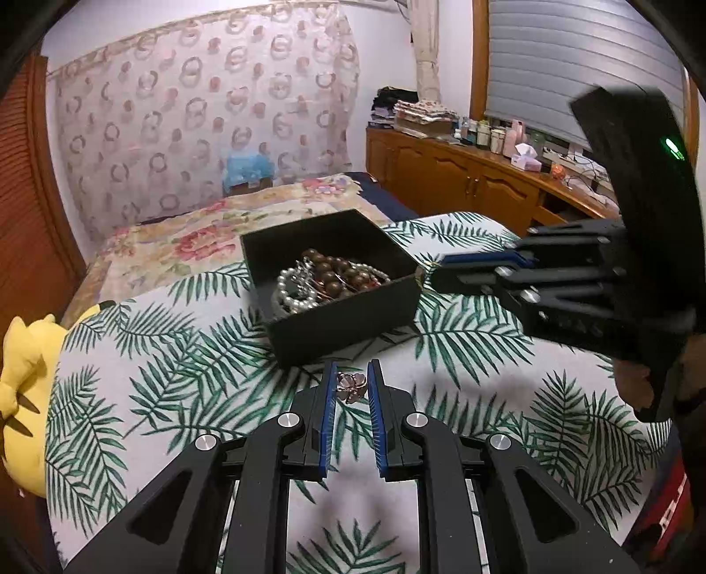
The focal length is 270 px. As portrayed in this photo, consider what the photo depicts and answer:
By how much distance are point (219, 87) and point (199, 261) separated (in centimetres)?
142.2

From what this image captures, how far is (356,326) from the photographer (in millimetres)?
207

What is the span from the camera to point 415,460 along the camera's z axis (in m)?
0.066

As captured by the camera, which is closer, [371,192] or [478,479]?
[478,479]

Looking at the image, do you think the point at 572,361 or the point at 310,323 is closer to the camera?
the point at 310,323

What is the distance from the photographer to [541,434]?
15.5 cm

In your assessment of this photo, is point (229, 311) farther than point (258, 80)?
No

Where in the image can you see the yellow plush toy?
(22,366)

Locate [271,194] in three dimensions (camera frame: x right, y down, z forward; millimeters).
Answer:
(-404, -525, 1230)

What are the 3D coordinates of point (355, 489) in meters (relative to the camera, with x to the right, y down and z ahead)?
(0.002, 0.117, 0.139)

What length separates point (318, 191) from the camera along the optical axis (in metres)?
1.269

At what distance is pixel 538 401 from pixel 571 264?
0.396 ft

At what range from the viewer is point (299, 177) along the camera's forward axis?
192.5cm

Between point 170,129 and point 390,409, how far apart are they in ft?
6.824

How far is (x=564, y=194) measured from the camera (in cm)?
82.9

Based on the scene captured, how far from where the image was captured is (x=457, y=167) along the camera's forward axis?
1.310 metres

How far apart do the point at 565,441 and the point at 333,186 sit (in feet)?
4.522

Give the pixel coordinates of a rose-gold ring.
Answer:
(350, 387)

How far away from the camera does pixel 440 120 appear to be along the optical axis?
4.526 ft
